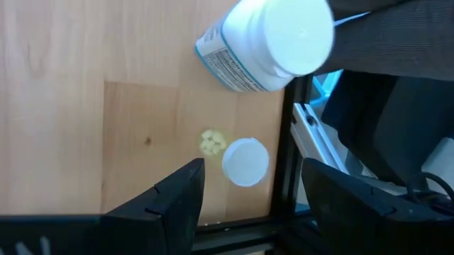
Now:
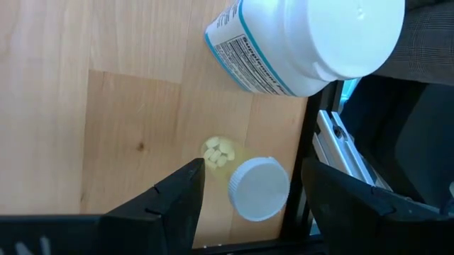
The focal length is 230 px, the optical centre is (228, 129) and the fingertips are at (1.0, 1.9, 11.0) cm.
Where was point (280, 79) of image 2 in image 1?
[255, 79]
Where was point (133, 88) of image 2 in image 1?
[139, 94]
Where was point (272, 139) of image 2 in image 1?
[256, 129]
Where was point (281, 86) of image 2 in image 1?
[256, 84]
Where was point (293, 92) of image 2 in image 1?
[266, 88]
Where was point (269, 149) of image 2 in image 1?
[253, 135]
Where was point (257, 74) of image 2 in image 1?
[238, 76]
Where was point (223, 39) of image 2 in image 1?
[209, 51]
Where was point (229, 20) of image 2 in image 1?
[213, 37]
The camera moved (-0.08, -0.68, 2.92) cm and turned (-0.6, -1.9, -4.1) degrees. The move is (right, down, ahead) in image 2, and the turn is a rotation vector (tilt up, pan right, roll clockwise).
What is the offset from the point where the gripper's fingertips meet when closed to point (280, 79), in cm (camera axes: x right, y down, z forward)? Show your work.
In image 1: (255, 79)
Lens distortion: small
With the camera's turn undone = (255, 79) rotated by (0.6, 1.9, 4.1) degrees = (266, 79)
Disparity in x = 266 - 280 = -14 px
Pixels from centre = 266 - 228 = 38 px
Depth = (focal length * move right - pixels from centre * move ahead) / disparity = (230 * (-0.08) - 38 * 2.92) / (-14) = (-18.4 - 110.96) / (-14) = -129.36 / (-14) = 9.2 cm
Right of the camera = (x - centre x) * depth / focal length = (280 - 228) * 9.2 / 230 = 2.1 cm
Down from the camera = (y - centre y) * depth / focal length = (79 - 129) * 9.2 / 230 = -2.0 cm
From the fingertips = (right, down, depth) - fingertips = (2.1, -2.0, 9.2) - (1.0, 1.9, 11.0) = (1.1, -3.9, -1.8) cm
Between the fingers? no
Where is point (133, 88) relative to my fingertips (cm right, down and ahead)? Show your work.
In image 1: (139, 94)
Lens distortion: small
With the camera's turn undone = (139, 94) rotated by (0.6, 1.9, 4.1) degrees = (150, 86)
Disparity in x = 150 - 133 = 17 px
Pixels from centre = 150 - 228 = -78 px
Depth = (focal length * move right - pixels from centre * move ahead) / disparity = (230 * (-0.08) - (-78) * 2.92) / 17 = (-18.4 - (-227.76)) / 17 = 209.36 / 17 = 12.3 cm
Right of the camera = (x - centre x) * depth / focal length = (133 - 228) * 12.3 / 230 = -5.1 cm
Down from the camera = (y - centre y) * depth / focal length = (88 - 129) * 12.3 / 230 = -2.2 cm
From the fingertips = (right, down, depth) - fingertips = (-5.1, -2.2, 12.3) - (1.0, 1.9, 11.0) = (-6.1, -4.1, 1.3) cm
Between the fingers? no
